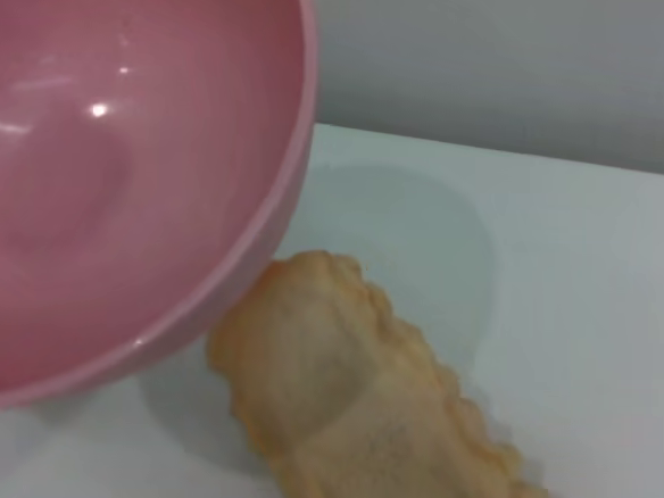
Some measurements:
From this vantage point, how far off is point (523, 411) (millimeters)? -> 277
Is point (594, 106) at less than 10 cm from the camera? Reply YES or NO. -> NO.
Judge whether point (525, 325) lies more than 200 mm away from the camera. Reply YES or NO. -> YES.
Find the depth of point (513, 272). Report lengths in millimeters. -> 310
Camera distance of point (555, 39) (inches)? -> 12.3
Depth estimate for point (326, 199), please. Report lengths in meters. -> 0.349
